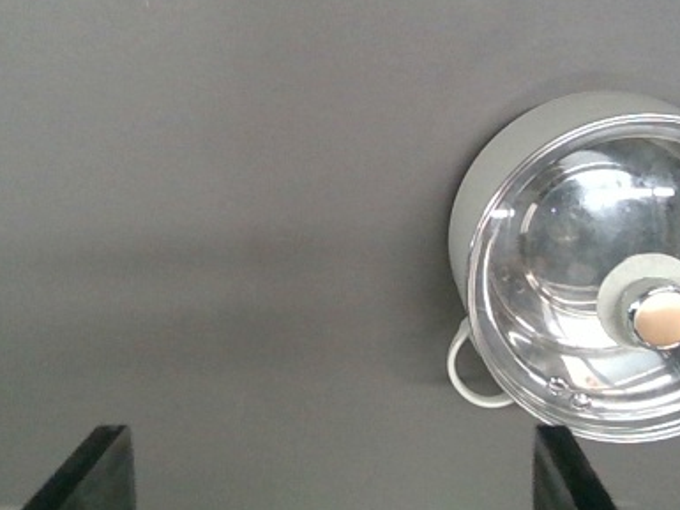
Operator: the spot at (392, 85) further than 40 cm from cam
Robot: Yes.
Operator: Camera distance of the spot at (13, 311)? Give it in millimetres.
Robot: About 675 mm from the camera.
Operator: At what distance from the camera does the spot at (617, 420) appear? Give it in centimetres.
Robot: The depth is 50 cm.
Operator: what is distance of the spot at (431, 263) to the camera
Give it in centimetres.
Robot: Roughly 63 cm.
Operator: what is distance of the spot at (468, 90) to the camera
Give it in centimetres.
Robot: Around 58 cm.
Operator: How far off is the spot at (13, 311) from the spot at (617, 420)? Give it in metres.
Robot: That's roughly 0.55 m.
